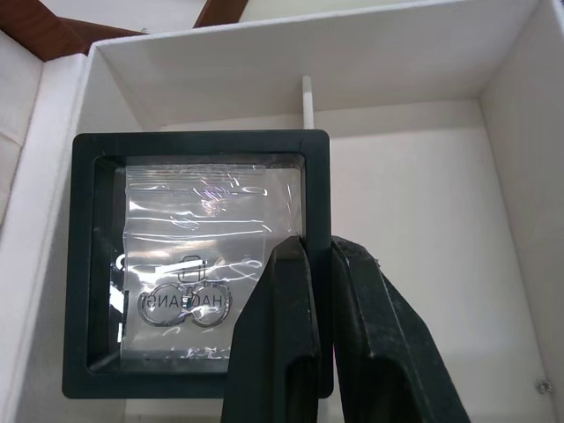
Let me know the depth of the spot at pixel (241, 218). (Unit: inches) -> 4.0 in
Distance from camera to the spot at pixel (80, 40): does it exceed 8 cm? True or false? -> True
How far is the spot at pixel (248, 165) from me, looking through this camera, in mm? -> 104 mm
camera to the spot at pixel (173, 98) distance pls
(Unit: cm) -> 15.7 cm
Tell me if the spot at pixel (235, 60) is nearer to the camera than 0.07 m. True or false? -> False
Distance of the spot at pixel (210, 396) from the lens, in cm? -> 9.0 cm
